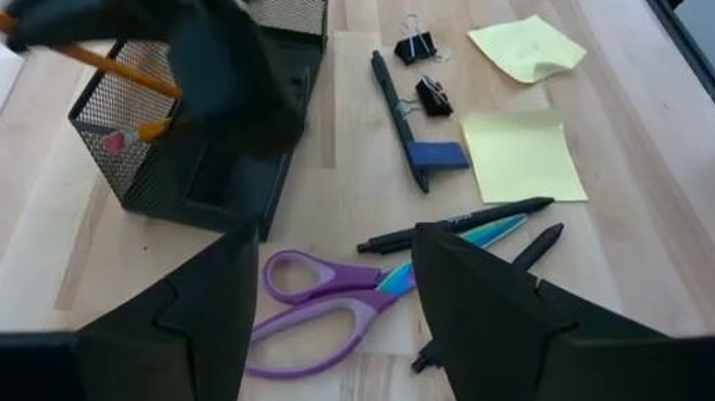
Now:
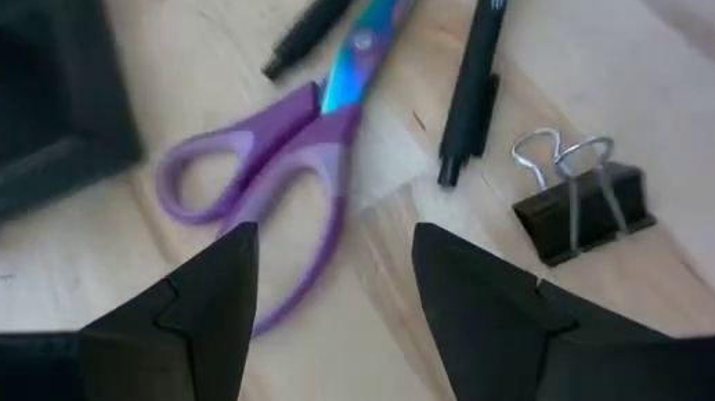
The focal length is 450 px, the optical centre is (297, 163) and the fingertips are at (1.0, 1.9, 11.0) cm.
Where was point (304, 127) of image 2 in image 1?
[362, 290]
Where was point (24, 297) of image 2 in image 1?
[148, 266]
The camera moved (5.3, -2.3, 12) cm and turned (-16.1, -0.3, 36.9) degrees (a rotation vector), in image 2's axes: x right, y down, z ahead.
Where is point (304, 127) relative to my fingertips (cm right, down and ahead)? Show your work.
In image 1: (362, 290)
Lens distortion: small
Without the rotation = (362, 290) rotated by (16.1, 0.3, -36.9) degrees = (386, 106)
Shift in x = 386 - 304 = 82 px
Pixels from centre = 386 - 297 = 89 px
Depth = (focal length · move right - pixels from centre · move ahead) / shift = (450 · 5.3 - 89 · 12) / 82 = (2385 - 1068) / 82 = 1317 / 82 = 16.1 cm
Right of the camera = (x - centre x) · depth / focal length = (304 - 297) · 16.1 / 450 = 0.3 cm
Down from the camera = (y - centre y) · depth / focal length = (127 - 163) · 16.1 / 450 = -1.3 cm
Offset = (right, down, depth) - fingertips = (0.3, -1.3, 16.1) - (1.0, 1.9, 11.0) = (-0.7, -3.2, 5.1) cm
Would closing now pinch that exact spot? no
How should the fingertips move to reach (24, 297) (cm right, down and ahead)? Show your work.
In image 1: (148, 266)
Lens distortion: small
Without the rotation = (148, 266) rotated by (16.1, 0.3, -36.9) degrees = (206, 210)
Shift in x = 206 - 24 = 182 px
Pixels from centre = 206 - 297 = -91 px
Depth = (focal length · move right - pixels from centre · move ahead) / shift = (450 · 5.3 - (-91) · 12) / 182 = (2385 - (-1092)) / 182 = 3477 / 182 = 19.1 cm
Right of the camera ≈ -11.7 cm
Down from the camera ≈ 5.8 cm
Offset = (right, down, depth) - fingertips = (-11.7, 5.8, 19.1) - (1.0, 1.9, 11.0) = (-12.7, 3.9, 8.1) cm
Would closing now pinch that exact spot? no
